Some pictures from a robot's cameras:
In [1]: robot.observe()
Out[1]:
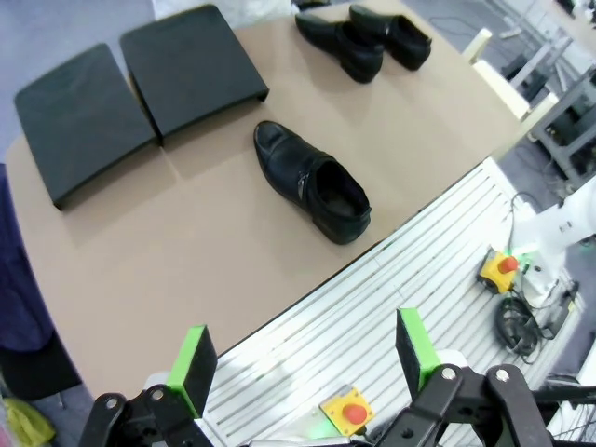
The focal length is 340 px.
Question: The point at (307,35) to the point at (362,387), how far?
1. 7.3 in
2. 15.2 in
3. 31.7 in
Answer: 3.

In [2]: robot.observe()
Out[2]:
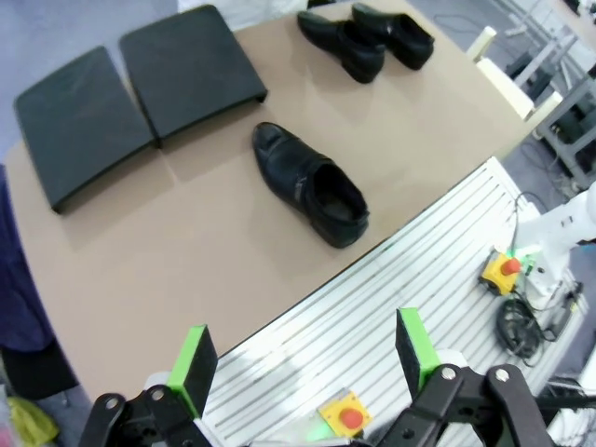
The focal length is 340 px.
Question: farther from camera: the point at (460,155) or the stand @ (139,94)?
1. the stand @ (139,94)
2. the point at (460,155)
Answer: 2.

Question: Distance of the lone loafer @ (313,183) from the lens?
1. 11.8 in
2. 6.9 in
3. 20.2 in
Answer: 3.

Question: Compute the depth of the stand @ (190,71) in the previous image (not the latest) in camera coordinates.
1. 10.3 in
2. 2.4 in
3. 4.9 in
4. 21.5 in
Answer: 4.

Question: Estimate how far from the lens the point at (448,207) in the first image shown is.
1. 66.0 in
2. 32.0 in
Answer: 2.

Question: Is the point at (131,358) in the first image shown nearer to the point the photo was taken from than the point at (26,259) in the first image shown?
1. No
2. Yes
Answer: 2.

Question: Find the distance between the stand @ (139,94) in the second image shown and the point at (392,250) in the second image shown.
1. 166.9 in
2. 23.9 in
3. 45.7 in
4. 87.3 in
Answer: 2.

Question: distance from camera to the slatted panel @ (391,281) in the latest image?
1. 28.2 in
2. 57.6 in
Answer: 1.

